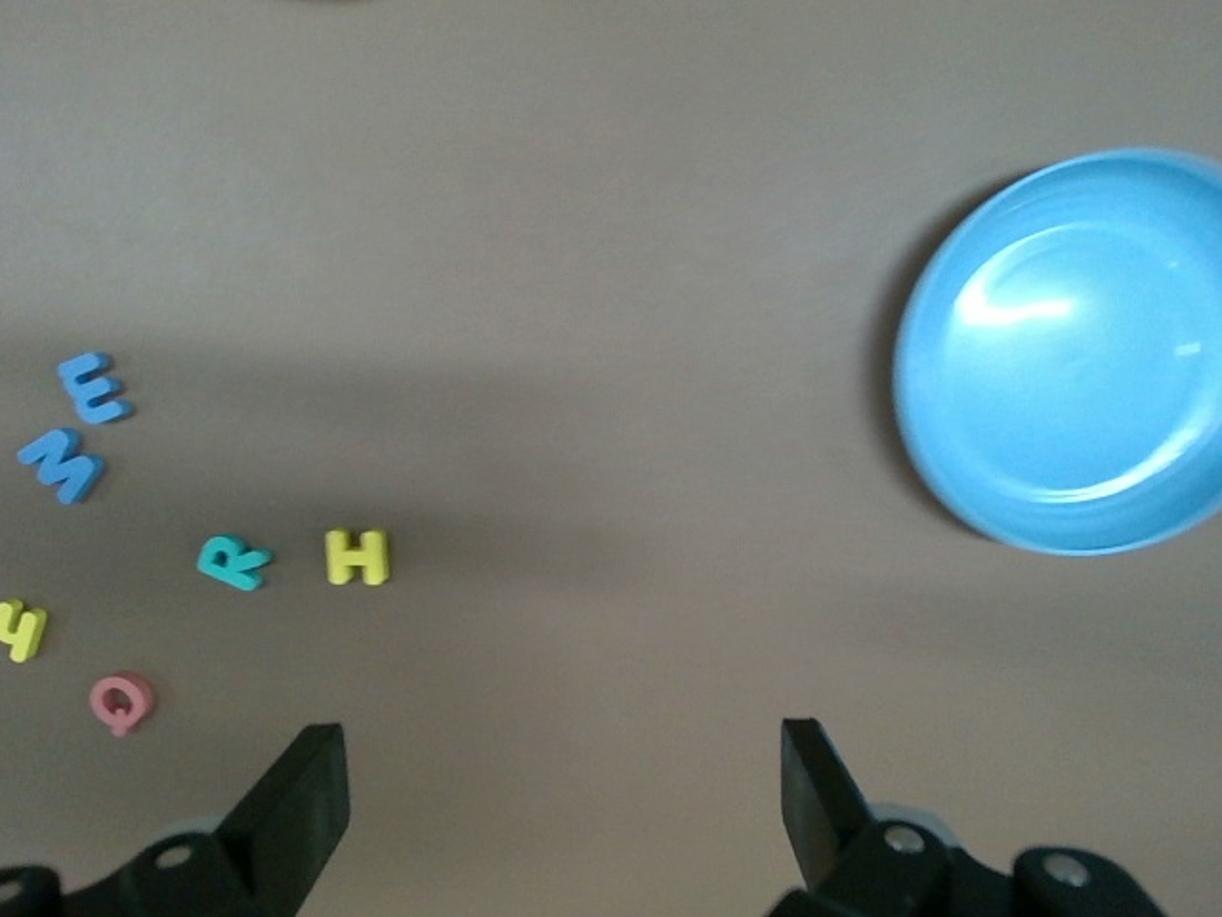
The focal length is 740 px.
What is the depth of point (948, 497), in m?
0.38
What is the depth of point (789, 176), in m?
0.38
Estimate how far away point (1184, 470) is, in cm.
38.3
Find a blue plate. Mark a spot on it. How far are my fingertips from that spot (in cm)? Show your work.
Where the fingertips would meet: at (566, 730), depth ≈ 16.4 cm
Blue plate: at (1058, 352), depth ≈ 37.9 cm
Forward = object depth - fingertip depth = 37.9 - 16.4 = 21.5 cm
Right of the fingertips ≈ 24.0 cm
Down from the fingertips ≈ -11.6 cm
Straight-line distance = √(forward² + right² + down²) = √(21.5² + 24.0² + (-11.6)²) = 34.2 cm
